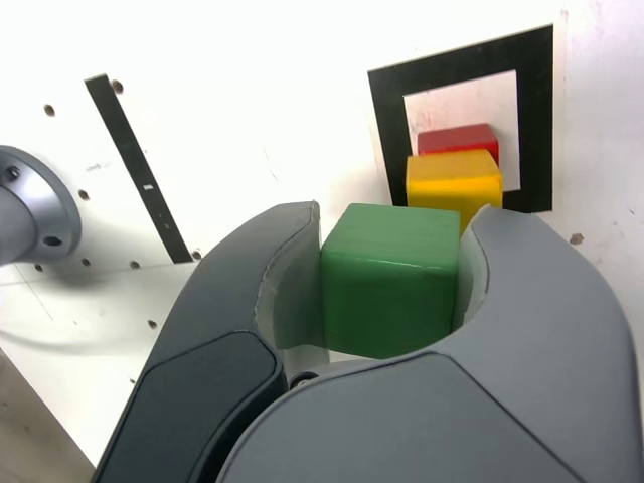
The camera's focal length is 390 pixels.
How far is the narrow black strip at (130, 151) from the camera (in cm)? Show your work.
Actual size ~ 14.9 cm
Endpoints: (94, 77), (184, 262)
Size in the image = sqrt((184 - 94)**2 + (262 - 77)**2) = 206 px
Depth = focal length * actual size / size in the image = 390 * 14.9 / 206 = 28.2 cm
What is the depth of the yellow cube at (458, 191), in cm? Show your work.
Actual size ~ 3.9 cm
Endpoints: (408, 196), (502, 188)
Size in the image = sqrt((502 - 408)**2 + (196 - 188)**2) = 94 px
Depth = focal length * actual size / size in the image = 390 * 3.9 / 94 = 16.2 cm
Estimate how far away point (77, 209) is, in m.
0.325
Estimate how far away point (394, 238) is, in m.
0.122
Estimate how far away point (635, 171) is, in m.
0.225
